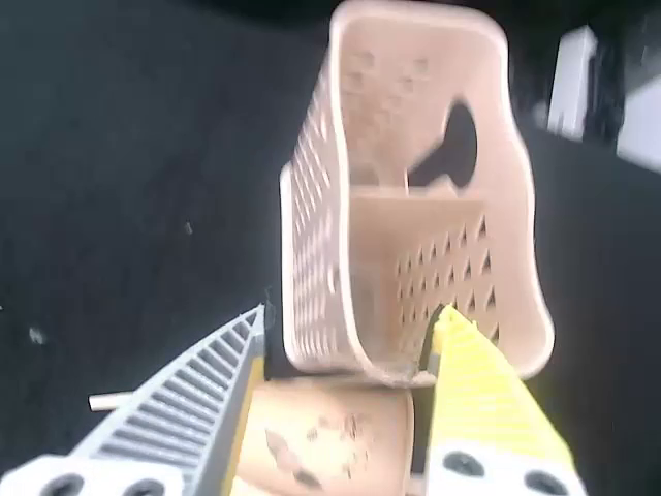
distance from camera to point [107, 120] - 13.1 in
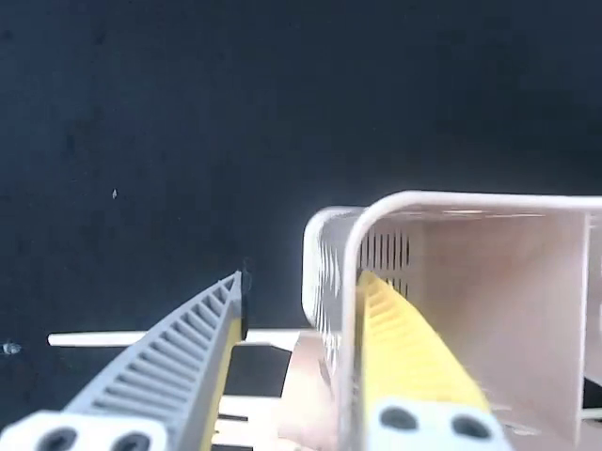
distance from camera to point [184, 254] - 10.8 in
